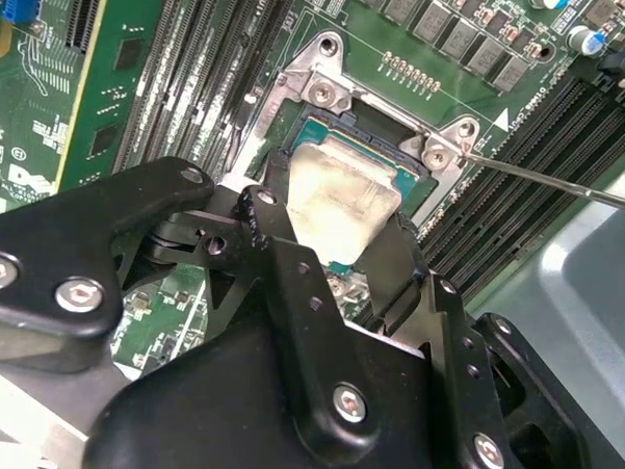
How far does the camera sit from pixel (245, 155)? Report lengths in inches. around 5.9 inches
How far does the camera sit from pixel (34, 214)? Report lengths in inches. around 2.7 inches
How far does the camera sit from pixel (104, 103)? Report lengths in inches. around 4.7 inches
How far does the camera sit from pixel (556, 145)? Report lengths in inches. around 5.7 inches
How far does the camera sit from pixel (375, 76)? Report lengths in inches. around 5.3 inches
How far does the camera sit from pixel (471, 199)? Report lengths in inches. around 6.3 inches
